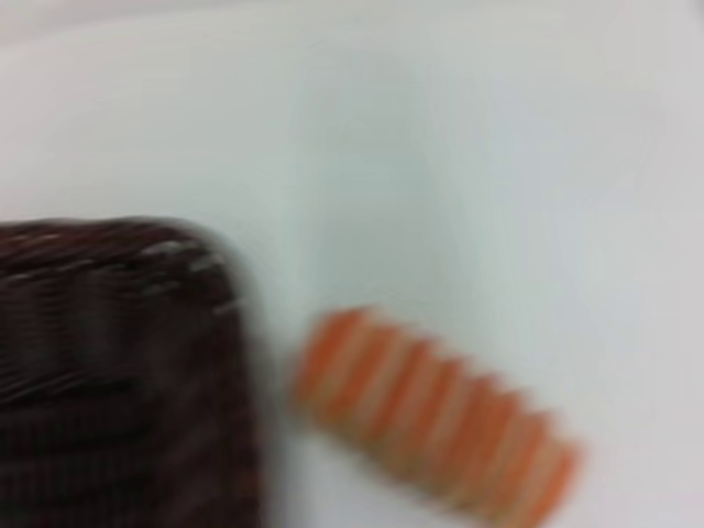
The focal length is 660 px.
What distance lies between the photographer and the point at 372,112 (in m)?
0.400

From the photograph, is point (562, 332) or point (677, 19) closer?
point (562, 332)

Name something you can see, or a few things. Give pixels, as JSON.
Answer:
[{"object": "bread", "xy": [436, 424]}]

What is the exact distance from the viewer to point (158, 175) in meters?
0.352

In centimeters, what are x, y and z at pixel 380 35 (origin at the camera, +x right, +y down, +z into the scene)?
(1.3, -14.6, 42.6)

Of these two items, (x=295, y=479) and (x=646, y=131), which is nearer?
(x=295, y=479)

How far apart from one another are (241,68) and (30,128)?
0.393ft

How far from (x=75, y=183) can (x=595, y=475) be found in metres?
0.298

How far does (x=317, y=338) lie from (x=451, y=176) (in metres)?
0.138

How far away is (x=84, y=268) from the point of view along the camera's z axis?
0.319 meters

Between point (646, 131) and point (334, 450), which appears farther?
point (646, 131)

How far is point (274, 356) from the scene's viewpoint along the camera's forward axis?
324 mm

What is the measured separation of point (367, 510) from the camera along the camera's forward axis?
11.98 inches

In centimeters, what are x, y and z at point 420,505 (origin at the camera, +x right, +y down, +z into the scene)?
(2.8, 11.1, 30.9)

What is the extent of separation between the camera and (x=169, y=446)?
0.974ft

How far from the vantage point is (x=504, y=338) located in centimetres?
35.4

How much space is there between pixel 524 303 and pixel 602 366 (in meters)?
0.052

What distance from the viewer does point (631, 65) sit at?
0.461 metres
